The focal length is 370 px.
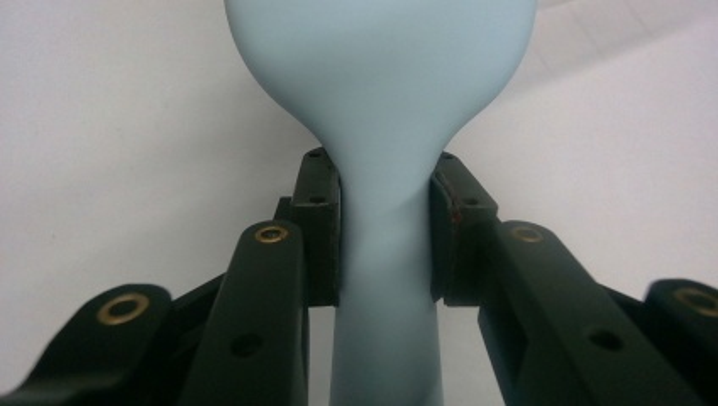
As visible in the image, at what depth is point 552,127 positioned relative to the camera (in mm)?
169

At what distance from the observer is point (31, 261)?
137 mm

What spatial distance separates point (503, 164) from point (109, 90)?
173 millimetres

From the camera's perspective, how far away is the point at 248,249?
0.069 metres

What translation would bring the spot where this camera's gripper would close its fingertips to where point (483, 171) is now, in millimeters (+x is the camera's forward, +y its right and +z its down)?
(53, 50, -9)

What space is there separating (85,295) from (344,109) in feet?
0.416

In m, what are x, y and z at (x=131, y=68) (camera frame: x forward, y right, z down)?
(0.158, -0.099, -0.059)

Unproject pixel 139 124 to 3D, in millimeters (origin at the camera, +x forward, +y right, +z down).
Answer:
(153, -92, -33)

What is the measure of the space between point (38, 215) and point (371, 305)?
0.141 meters

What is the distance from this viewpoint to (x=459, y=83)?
7.8 centimetres

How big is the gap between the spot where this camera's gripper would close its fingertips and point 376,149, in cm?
2.7

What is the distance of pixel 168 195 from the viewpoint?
147mm

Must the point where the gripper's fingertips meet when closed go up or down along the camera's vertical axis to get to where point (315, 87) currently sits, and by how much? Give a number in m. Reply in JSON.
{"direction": "up", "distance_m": 0.020}

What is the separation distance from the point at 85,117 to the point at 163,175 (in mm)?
42

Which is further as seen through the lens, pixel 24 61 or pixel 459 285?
pixel 24 61

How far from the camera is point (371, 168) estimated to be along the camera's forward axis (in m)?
0.083

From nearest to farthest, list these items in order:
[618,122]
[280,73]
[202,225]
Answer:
[280,73], [202,225], [618,122]

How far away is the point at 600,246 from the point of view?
0.517 ft

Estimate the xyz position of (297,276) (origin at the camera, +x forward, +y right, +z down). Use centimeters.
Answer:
(6.2, -1.0, 1.2)

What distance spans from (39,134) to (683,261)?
0.909ft

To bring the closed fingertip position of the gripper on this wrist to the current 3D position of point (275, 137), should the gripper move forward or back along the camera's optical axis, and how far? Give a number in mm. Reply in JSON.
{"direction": "forward", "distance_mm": 49}

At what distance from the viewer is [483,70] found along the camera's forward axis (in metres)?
0.078

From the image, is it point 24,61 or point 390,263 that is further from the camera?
point 24,61

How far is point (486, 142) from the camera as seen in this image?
0.164 meters

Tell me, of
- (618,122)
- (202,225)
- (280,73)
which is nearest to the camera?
(280,73)

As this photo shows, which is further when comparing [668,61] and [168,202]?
[668,61]

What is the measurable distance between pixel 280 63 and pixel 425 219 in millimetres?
48
